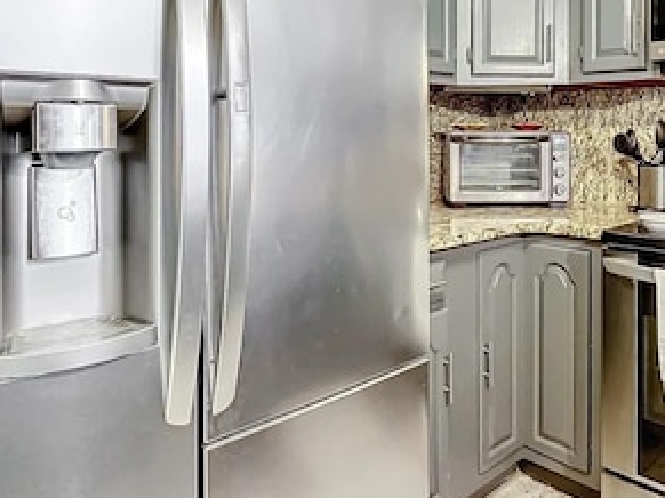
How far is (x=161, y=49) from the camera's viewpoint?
0.95m

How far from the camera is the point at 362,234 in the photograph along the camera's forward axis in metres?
1.25

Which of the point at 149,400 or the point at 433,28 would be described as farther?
the point at 433,28

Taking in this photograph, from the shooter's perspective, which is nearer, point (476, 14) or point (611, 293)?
point (611, 293)

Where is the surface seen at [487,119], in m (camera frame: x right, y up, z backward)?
(0.70, 0.58, -2.76)

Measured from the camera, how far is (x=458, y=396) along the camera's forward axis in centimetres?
209

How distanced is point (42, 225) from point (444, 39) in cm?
175

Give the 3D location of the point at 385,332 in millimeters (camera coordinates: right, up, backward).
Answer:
(114, -159, -1336)

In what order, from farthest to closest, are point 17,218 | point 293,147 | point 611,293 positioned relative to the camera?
point 611,293
point 293,147
point 17,218

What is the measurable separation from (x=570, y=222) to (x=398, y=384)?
3.40 ft

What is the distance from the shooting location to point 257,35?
105 cm

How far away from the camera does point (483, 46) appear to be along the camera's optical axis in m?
2.34

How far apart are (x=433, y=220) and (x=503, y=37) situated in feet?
2.60

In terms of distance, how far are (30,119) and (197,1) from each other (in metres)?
0.27

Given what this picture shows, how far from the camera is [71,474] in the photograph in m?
1.00

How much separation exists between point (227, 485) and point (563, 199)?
69.5 inches

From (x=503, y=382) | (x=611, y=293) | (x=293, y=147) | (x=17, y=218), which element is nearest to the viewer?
(x=17, y=218)

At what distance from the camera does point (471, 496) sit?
2.27 metres

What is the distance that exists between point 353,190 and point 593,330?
1.21 m

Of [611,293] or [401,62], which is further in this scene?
[611,293]

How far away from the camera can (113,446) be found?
3.36ft

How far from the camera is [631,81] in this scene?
218 centimetres

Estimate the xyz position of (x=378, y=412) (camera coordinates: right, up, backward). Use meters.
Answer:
(0.10, -0.32, -1.37)
